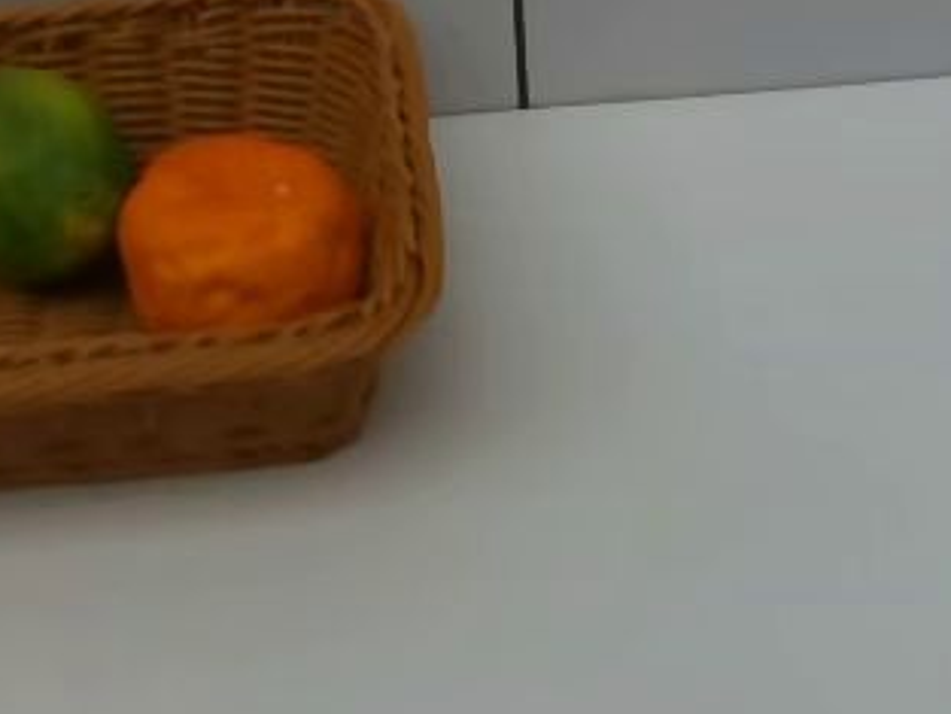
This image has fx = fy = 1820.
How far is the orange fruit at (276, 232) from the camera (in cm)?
51.8
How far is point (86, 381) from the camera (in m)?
0.478
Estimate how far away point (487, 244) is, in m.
0.610
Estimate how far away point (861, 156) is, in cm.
63.1
